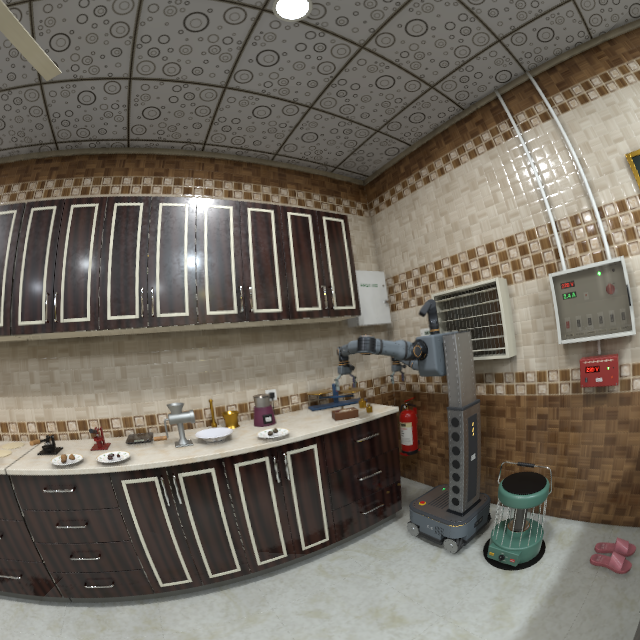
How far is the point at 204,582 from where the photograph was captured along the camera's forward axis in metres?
1.089

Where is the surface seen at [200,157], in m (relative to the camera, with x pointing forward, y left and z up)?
(2.002, 0.951, 1.293)

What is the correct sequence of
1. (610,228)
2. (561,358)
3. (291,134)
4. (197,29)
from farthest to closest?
(291,134) → (561,358) → (610,228) → (197,29)

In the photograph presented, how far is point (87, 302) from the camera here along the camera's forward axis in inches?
49.67

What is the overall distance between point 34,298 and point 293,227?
171.1 centimetres

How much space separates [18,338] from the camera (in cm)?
112.8

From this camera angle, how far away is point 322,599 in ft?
3.572

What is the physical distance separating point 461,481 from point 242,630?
4.687 feet

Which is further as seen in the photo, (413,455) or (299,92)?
(413,455)

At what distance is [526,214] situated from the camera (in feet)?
4.884

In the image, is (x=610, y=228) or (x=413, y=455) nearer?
(x=610, y=228)

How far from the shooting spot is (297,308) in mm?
1906

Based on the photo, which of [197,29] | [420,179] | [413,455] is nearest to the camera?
[197,29]

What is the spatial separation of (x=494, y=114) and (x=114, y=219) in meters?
2.587

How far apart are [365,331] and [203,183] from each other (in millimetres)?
1814

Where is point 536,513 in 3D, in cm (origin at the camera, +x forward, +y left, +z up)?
(136.6, -149.4, -133.5)

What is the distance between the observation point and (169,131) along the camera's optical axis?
167.0cm

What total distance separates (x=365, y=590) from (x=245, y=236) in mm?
2209

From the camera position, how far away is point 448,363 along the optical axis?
1526 millimetres

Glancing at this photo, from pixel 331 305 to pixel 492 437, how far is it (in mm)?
1507

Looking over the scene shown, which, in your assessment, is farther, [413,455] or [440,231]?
[413,455]

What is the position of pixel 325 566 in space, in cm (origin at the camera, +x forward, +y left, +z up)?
(138.7, -3.4, -150.4)

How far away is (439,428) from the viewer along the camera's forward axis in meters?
2.192
